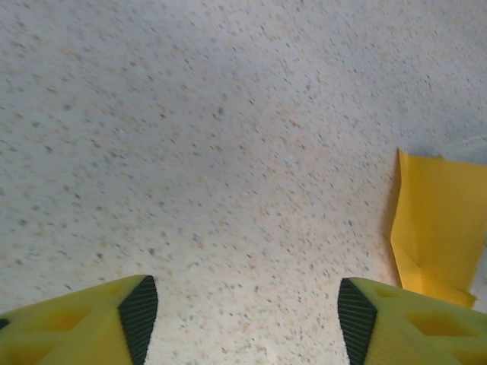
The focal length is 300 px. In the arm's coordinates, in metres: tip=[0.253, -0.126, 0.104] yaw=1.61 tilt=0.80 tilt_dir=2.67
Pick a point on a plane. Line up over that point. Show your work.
Plane: pixel (441, 229)
Spot straight below the gripper: (175, 268)
Gap right in the picture ~ 0.215 m
Gap up in the picture ~ 0.029 m
Picture right, in the arm's axes = (cos(yaw), sin(yaw)) = (cos(1.61), sin(1.61)) = (-0.039, 0.999)
Picture up, in the arm's axes = (-sin(yaw), cos(yaw)) = (-0.999, -0.039)
Move = gap right * picture right + gap up * picture up = 0.215 * (-0.039, 0.999) + 0.029 * (-0.999, -0.039) = (-0.037, 0.214) m
New position = tip + move = (0.253, -0.126) + (-0.037, 0.214) = (0.216, 0.088) m
Distance to move = sqrt((-0.037)**2 + 0.214**2) = 0.217 m
Already lined up (within 0.02 m)? 0.217 >= 0.02, so no
